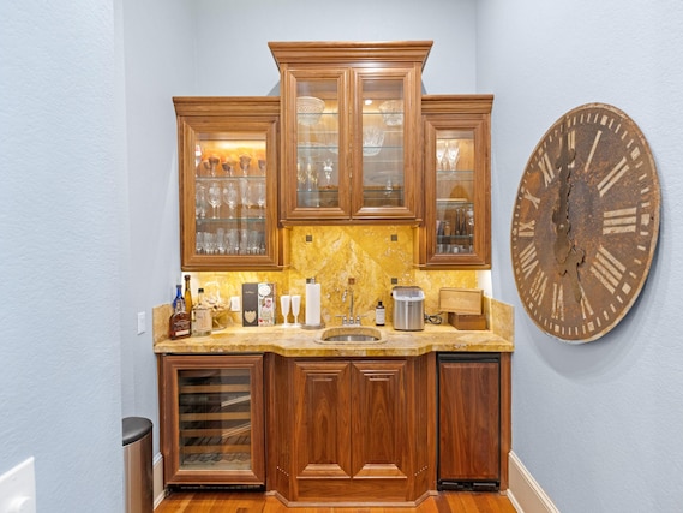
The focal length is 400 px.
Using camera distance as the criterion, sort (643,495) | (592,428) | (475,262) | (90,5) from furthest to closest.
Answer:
(475,262) > (592,428) > (643,495) > (90,5)

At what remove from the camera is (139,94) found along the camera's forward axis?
2.32 m

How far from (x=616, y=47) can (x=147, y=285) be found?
101 inches

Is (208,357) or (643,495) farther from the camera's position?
(208,357)

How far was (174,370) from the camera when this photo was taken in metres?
2.51

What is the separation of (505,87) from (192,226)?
2264mm

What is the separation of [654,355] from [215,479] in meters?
2.44

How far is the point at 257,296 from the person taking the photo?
9.69 ft

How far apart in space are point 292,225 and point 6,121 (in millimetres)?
2097

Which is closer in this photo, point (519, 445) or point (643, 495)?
point (643, 495)

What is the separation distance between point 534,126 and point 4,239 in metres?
2.23

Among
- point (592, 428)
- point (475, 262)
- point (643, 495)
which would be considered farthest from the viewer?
point (475, 262)

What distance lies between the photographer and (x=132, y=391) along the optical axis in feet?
7.29

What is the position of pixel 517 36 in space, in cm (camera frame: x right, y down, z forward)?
(102, -127, 228)

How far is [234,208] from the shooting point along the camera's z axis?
2836 millimetres

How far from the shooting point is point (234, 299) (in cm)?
300

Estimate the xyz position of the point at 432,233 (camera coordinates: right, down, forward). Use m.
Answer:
(0.64, -0.16, 2.75)

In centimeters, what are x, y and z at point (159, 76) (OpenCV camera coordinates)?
(-117, -115, 254)

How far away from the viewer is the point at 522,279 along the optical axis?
210cm

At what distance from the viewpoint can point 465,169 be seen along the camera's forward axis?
109 inches

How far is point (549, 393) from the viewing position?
1.97 meters

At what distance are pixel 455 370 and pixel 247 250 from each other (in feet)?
5.31

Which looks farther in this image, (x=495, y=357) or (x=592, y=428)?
(x=495, y=357)
